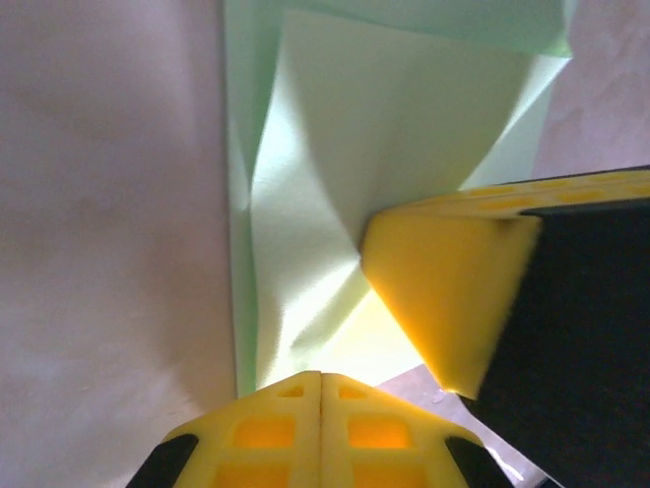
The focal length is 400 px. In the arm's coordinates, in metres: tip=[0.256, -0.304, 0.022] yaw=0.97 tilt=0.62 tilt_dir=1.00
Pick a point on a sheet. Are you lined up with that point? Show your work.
Sheet: at (386, 132)
Where the gripper would land if lowered straight down: (301, 371)
Offset right in the picture ~ 0.022 m
Offset up in the picture ~ 0.056 m
Picture right, in the arm's axes = (cos(yaw), sin(yaw)) = (cos(0.97), sin(0.97)) = (0.565, 0.825)
Picture up, in the arm's axes = (-sin(yaw), cos(yaw)) = (-0.825, 0.565)
Move = offset right * picture right + offset up * picture up = 0.022 * (0.565, 0.825) + 0.056 * (-0.825, 0.565) = (-0.034, 0.050) m
New position = tip + move = (0.256, -0.304) + (-0.034, 0.050) = (0.222, -0.254) m
Distance to move = sqrt((-0.034)**2 + 0.050**2) = 0.060 m
Lined up (within 0.02 m)? 0.060 >= 0.02, so no
